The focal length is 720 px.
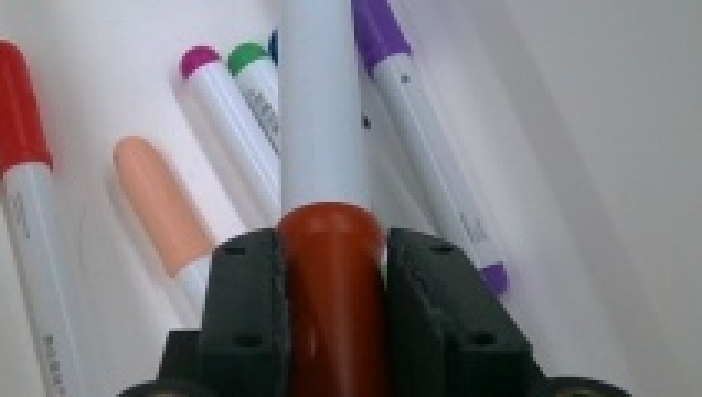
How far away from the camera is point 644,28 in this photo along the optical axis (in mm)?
182

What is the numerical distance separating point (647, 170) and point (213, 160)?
133mm

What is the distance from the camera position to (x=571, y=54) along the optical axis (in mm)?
207

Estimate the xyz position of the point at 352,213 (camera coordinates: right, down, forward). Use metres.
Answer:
(0.000, 0.003, 0.117)

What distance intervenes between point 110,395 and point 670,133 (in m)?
0.170

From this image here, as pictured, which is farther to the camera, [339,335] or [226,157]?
[226,157]

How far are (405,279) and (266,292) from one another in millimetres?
18

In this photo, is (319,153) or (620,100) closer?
(319,153)

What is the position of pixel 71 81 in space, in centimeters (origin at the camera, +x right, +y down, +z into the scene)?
(-9.7, -4.1, 24.4)

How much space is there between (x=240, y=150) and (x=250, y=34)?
50 mm

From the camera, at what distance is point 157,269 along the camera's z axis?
0.229 m

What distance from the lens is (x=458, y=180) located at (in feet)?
0.822

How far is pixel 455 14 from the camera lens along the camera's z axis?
0.253 m

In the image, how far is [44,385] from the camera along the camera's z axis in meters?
0.204

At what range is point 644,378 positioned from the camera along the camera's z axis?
8.21 inches

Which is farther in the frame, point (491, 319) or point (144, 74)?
point (144, 74)

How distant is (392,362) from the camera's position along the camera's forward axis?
98mm

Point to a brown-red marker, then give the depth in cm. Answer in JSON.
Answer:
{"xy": [326, 173], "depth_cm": 12.5}
